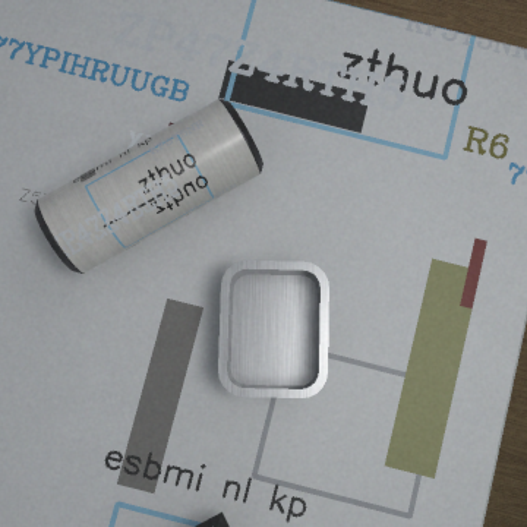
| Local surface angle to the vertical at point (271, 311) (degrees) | 90 |
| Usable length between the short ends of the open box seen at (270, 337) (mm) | 70 |
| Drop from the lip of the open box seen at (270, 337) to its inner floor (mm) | 33 |
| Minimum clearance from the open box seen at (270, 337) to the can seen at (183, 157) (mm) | 43 |
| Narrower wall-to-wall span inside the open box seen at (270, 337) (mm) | 54 |
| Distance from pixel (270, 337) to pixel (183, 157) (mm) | 125 |
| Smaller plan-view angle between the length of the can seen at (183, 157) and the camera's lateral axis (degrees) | 30 |
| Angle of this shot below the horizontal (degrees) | 83 |
